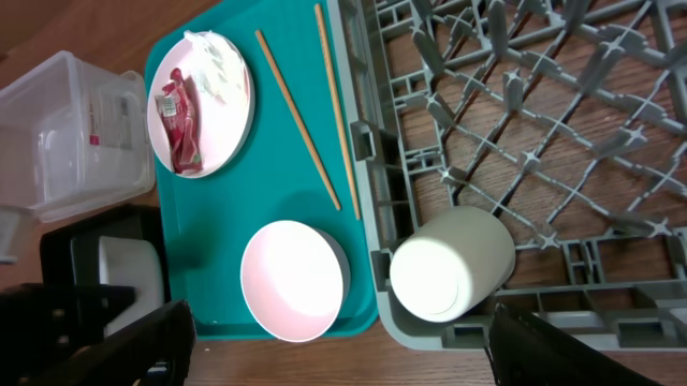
Any idea how wide the white cup is? Round it.
approximately 2 in

From the camera's point of view, is the white cup or the chopstick located at (259, 32) farther away?
the chopstick

I want to know how far the white cup located at (454, 261) is from the chopstick located at (259, 32). Round it.
approximately 14 in

